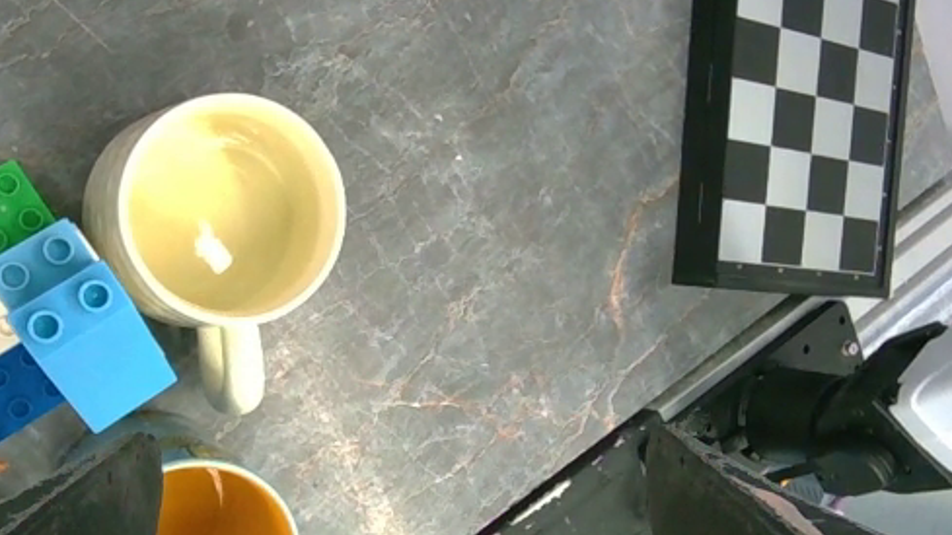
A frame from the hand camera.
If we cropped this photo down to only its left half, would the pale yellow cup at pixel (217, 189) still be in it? yes
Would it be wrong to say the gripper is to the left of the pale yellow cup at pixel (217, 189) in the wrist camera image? yes
